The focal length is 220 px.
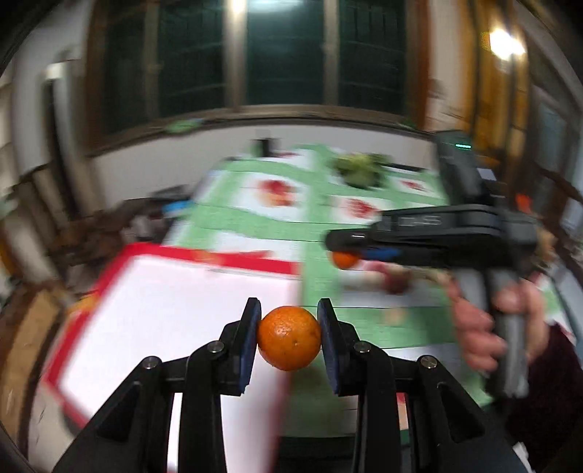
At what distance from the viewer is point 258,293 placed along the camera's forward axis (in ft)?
0.89

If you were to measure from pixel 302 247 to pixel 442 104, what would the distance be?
64.48 inches

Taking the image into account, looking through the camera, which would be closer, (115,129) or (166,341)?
(166,341)

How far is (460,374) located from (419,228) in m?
0.20

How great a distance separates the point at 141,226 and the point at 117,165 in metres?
0.58

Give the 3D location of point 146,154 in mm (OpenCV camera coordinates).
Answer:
(-1034, -668, 1289)

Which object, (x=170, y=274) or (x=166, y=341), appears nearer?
(x=166, y=341)

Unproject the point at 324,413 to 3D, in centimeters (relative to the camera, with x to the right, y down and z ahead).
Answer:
(3.1, 14.9, 15.8)

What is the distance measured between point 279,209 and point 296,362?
14.19 inches

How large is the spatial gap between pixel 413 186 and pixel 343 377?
672 mm

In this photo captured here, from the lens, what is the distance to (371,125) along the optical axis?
123.8 centimetres

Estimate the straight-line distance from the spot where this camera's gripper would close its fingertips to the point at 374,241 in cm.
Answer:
8.3

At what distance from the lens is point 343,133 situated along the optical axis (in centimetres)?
127.8

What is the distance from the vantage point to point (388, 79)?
120.4 cm

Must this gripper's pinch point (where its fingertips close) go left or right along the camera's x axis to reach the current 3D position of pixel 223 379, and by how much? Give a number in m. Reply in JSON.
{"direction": "left", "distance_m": 0.023}

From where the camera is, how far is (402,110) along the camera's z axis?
1314 mm

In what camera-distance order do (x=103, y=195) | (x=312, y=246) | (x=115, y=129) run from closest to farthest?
1. (x=312, y=246)
2. (x=115, y=129)
3. (x=103, y=195)

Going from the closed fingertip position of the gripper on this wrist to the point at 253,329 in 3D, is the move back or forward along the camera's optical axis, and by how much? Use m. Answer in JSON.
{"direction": "back", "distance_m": 0.026}

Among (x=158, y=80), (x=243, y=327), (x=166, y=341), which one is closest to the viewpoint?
(x=243, y=327)

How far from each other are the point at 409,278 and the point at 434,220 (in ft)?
0.69

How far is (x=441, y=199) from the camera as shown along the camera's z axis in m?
0.53

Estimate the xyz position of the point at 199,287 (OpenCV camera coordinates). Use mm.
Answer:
(-116, 54, 270)

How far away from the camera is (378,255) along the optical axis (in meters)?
0.19

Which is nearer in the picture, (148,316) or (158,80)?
(148,316)

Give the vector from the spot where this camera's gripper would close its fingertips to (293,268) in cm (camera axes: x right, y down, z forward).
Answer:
(0.6, -0.7, 14.5)

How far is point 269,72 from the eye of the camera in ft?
3.90

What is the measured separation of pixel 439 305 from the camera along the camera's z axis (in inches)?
9.82
